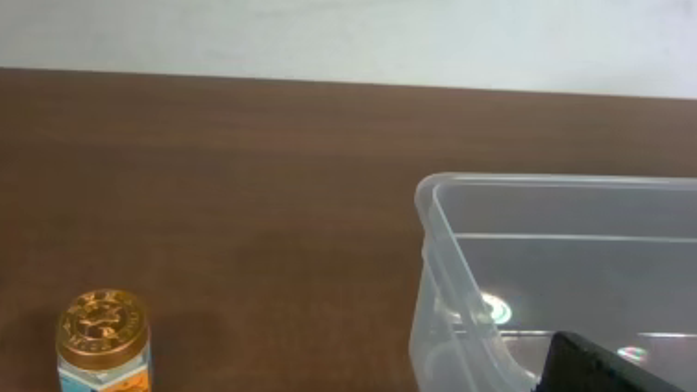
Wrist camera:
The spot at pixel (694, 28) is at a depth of 25.5 inches.
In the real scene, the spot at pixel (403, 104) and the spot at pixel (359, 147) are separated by 4.2 inches, point to point.
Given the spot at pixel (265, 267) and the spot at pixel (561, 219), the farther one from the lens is the spot at pixel (265, 267).
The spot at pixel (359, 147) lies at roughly 20.4 inches from the camera.
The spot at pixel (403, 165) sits 19.6 inches from the camera.
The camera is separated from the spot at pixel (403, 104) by 23.7 inches.
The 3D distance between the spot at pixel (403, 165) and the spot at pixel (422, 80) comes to 7.0 inches.
